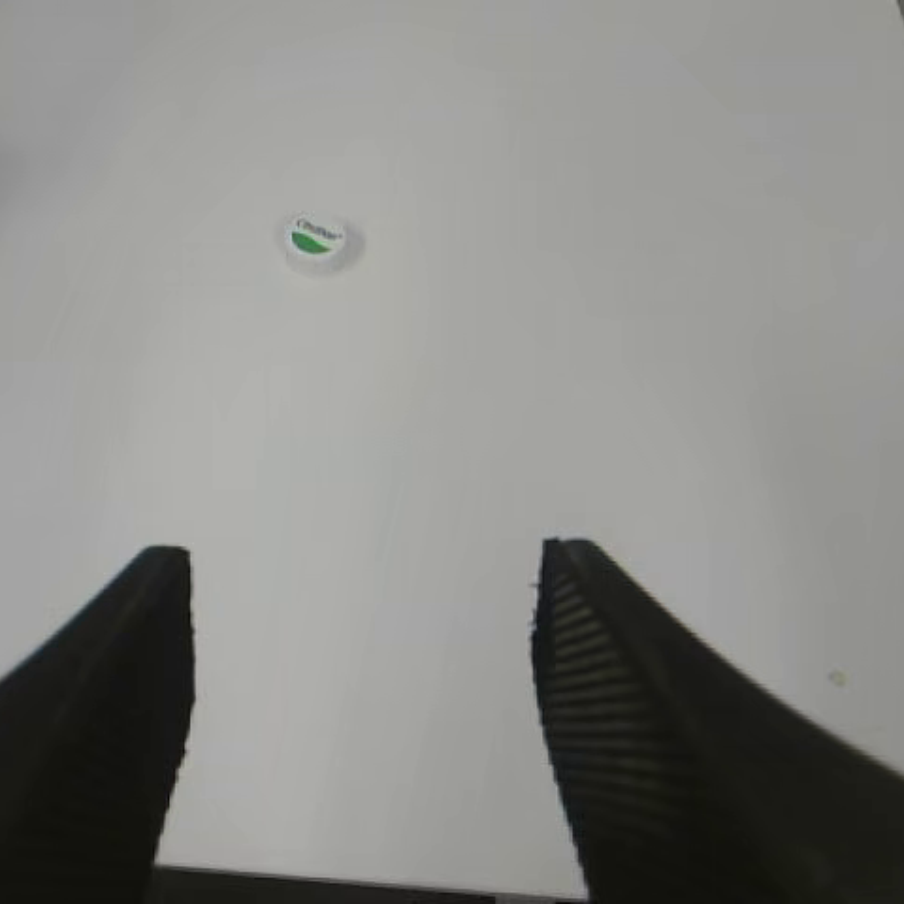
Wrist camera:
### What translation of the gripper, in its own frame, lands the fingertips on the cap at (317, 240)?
2.0 cm left; 3.5 cm down; 34.9 cm forward.

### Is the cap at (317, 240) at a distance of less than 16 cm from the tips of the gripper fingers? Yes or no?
No.

